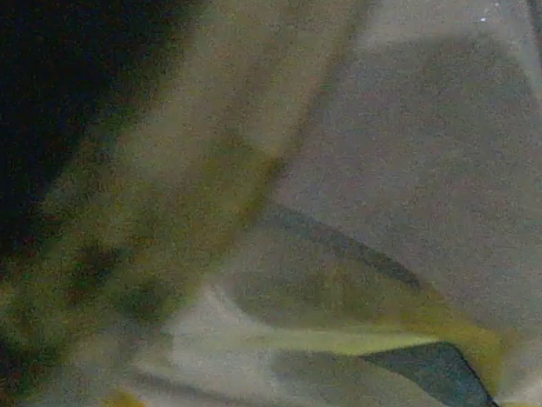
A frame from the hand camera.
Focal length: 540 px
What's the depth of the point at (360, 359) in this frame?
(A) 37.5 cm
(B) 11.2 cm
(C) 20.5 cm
B

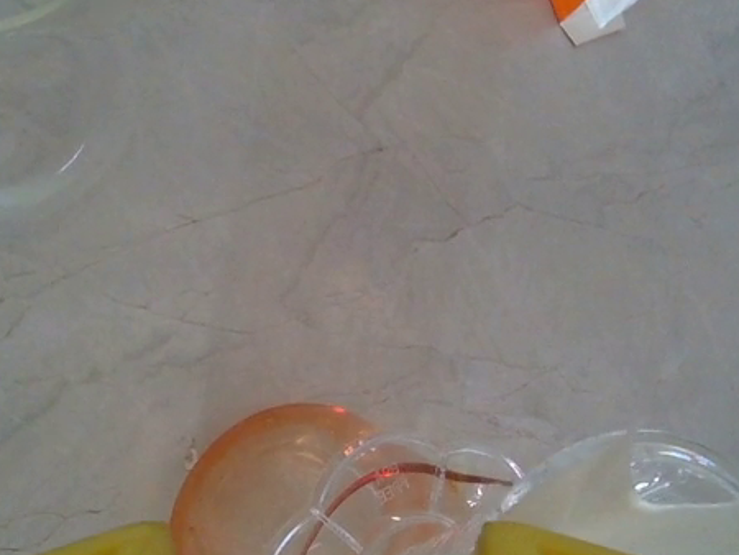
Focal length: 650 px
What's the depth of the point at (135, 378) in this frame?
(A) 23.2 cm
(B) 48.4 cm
A

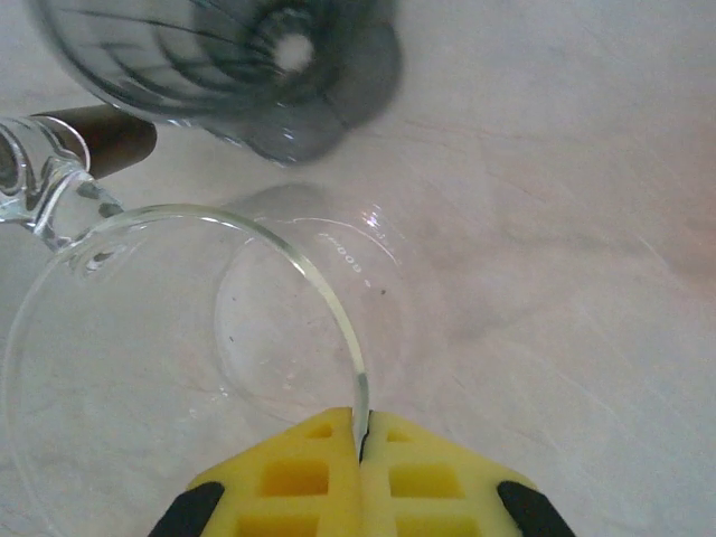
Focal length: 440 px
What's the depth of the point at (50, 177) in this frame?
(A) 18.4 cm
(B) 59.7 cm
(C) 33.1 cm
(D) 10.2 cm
D

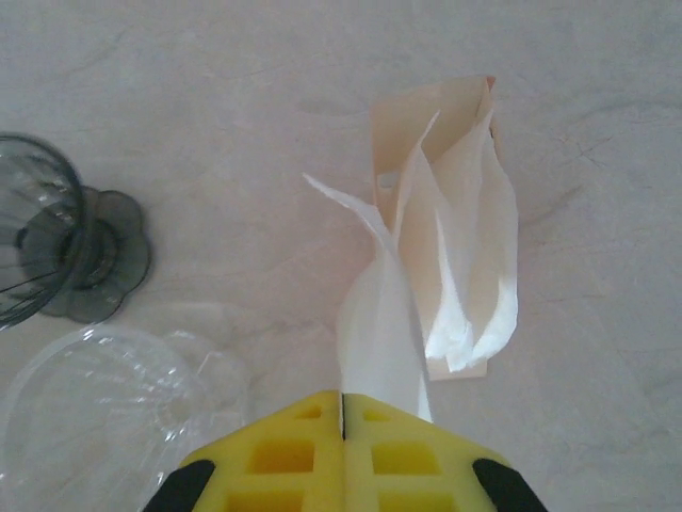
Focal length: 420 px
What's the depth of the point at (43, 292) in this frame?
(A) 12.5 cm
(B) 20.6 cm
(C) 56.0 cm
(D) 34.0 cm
B

